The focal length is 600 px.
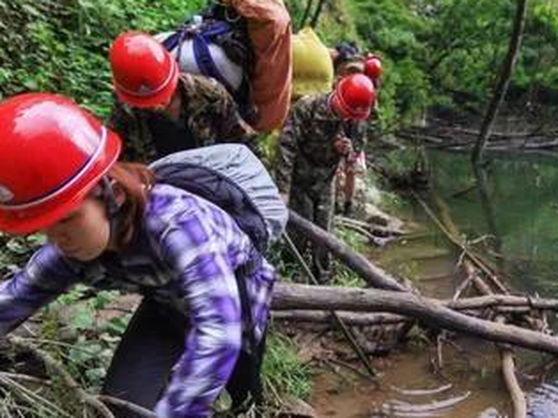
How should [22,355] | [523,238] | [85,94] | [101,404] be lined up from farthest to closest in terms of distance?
1. [523,238]
2. [85,94]
3. [22,355]
4. [101,404]

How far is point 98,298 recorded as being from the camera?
11.4 feet

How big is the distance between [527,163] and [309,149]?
44.5 ft

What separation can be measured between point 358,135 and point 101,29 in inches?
108

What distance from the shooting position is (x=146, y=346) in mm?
2406

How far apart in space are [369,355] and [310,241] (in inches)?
45.3

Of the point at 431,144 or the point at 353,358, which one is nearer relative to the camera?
the point at 353,358

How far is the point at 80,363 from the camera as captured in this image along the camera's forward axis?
9.67 ft

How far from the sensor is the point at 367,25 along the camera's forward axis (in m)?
18.7

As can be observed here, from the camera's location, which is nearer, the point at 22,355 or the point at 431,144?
the point at 22,355

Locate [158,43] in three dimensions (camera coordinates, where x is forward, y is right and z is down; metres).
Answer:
(3.80, -0.67, -0.96)

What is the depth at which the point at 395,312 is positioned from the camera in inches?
159

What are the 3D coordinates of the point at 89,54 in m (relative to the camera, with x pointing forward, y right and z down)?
(5.79, -1.60, -1.34)

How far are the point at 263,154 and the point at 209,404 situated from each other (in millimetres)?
4333

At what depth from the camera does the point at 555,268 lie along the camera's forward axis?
698 cm

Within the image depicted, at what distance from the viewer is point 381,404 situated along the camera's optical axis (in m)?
3.85

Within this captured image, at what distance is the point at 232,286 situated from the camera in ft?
5.96

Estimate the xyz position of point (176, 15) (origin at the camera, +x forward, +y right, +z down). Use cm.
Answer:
(737, -110, -220)

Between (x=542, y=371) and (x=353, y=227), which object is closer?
(x=542, y=371)

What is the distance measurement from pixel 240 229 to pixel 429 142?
1605 centimetres

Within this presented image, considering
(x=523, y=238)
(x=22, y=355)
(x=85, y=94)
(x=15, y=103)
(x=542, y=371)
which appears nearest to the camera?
(x=15, y=103)

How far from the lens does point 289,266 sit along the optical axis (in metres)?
5.20

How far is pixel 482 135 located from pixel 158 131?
9.01m
